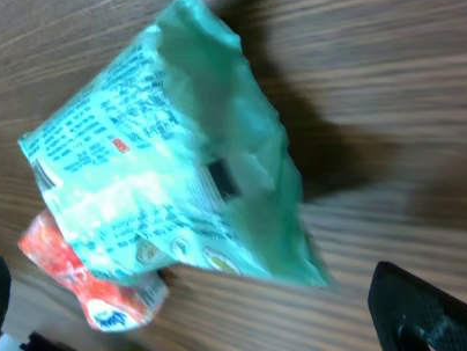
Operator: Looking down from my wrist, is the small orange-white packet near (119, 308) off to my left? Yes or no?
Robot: Yes.
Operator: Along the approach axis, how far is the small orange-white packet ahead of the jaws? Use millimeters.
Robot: 58 mm.
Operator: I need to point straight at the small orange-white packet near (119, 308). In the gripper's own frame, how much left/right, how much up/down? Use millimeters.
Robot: Left 34 mm / down 76 mm.
